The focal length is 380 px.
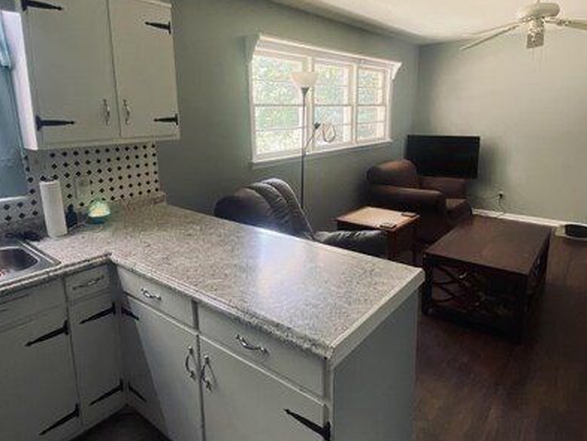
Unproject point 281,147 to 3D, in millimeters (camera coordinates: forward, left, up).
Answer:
(3547, 105, 710)

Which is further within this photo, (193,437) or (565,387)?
(565,387)

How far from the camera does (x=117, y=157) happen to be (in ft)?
7.22

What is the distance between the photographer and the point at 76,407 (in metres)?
1.74

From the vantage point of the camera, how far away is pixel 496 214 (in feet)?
16.7

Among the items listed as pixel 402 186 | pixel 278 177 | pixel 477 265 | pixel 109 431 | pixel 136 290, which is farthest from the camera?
pixel 402 186

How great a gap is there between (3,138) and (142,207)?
0.77 metres

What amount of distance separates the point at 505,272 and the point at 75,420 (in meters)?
2.41

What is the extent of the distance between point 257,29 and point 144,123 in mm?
1474

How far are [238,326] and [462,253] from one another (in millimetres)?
1984

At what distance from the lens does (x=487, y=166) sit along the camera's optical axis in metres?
5.06

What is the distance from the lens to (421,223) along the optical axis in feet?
13.0

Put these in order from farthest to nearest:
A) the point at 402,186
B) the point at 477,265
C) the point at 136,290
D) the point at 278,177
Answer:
1. the point at 402,186
2. the point at 278,177
3. the point at 477,265
4. the point at 136,290

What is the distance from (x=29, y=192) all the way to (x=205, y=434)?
141 cm

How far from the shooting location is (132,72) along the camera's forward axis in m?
1.94

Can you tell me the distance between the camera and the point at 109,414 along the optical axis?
6.15ft

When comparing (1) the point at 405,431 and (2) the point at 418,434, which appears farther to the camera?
(2) the point at 418,434

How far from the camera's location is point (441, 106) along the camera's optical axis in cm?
525

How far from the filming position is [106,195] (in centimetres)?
220

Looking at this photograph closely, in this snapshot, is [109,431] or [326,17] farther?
[326,17]

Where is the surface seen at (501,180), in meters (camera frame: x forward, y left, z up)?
(4.99, -2.77, 0.56)

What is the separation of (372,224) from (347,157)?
1132mm

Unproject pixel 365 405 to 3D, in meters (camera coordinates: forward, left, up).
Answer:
(1.23, -0.22, -0.55)
